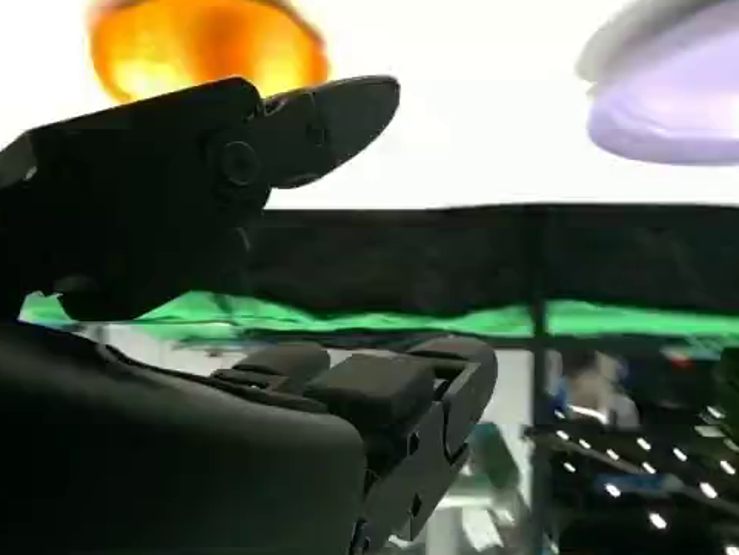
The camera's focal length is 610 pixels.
The point at <573, 149>: less than 30 inches from camera? True or false? Answer: true
Which is further off, the bread seen at <209, 37> or the point at <729, 543>? Answer: the point at <729, 543>
Am I right that the point at <331, 9> is closer to the camera than the point at <452, 255>, or not? True or false? Answer: true
Can you tell how far the point at <467, 182> is from the camera? Roughly is fine. Answer: 20 inches
The bread seen at <209, 37> from the point at <452, 255>, distance? Roughly is fine. Answer: 26 inches
What's the camera's distance to the point at <644, 172>? Roughly is fine. Answer: 18 inches
